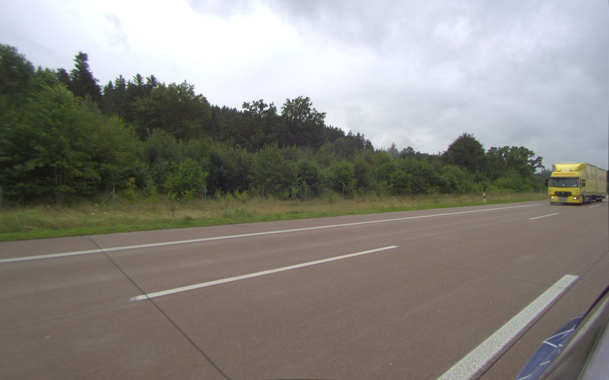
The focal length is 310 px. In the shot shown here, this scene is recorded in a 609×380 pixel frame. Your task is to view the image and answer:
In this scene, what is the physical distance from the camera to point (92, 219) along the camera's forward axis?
42.0 ft

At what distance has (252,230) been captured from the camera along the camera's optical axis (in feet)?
34.5

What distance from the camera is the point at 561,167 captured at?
30628 millimetres

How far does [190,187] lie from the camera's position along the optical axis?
1057 inches

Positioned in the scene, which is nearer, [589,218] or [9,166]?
[589,218]

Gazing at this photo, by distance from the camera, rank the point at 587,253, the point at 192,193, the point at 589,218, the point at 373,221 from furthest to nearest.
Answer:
the point at 192,193 > the point at 589,218 > the point at 373,221 > the point at 587,253

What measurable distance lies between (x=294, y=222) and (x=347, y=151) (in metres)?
52.7

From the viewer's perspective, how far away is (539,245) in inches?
322

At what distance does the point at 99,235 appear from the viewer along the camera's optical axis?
927 cm

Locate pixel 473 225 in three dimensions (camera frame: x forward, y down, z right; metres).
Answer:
(12.30, 1.49, 6.77)

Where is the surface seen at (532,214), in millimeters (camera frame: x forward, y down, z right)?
(17815, 1529, 13123)

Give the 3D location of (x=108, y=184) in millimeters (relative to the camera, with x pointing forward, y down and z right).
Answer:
(22679, -139, -13817)

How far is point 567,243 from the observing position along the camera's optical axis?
329 inches

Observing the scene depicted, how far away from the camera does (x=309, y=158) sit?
4461cm

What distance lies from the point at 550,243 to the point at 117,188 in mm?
26291

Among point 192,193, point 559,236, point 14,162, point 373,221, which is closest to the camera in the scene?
point 559,236

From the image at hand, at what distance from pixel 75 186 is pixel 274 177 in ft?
57.9

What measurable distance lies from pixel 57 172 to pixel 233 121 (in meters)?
50.2

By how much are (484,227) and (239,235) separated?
8.81 meters

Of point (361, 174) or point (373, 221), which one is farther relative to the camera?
point (361, 174)

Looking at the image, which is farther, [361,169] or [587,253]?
[361,169]

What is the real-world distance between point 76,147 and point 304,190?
2030 centimetres

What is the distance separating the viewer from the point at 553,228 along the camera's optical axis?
37.9 ft
